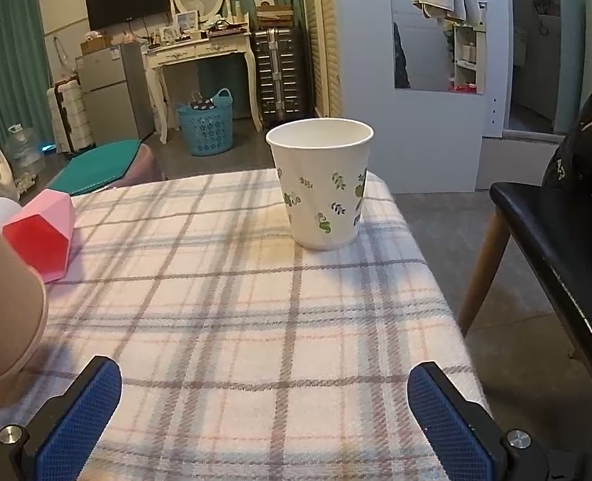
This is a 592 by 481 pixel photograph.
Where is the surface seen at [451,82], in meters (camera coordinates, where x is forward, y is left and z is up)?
(1.214, -0.628, 0.631)

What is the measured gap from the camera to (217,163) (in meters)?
1.917

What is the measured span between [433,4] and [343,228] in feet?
3.817

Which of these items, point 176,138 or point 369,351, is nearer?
point 369,351

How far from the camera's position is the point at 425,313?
194mm

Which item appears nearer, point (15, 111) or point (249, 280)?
point (249, 280)

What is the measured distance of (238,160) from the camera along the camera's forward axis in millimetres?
1931

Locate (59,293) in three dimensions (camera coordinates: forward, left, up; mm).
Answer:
(232, 186, -40)

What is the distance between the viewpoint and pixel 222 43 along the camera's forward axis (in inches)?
80.76

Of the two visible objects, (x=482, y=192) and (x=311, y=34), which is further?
(x=311, y=34)

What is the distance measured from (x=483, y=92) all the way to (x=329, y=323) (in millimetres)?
1409

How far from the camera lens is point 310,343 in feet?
0.603

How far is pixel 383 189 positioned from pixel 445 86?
3.869ft

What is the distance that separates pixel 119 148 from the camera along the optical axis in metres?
0.718

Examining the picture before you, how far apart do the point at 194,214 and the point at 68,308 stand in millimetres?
144

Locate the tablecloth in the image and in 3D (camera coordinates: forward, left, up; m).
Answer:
[267,332], at (0.192, 0.016, -0.051)

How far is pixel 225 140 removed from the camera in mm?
2025

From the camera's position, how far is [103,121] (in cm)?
232.1

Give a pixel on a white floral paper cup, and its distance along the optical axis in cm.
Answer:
(320, 184), 22.2 cm
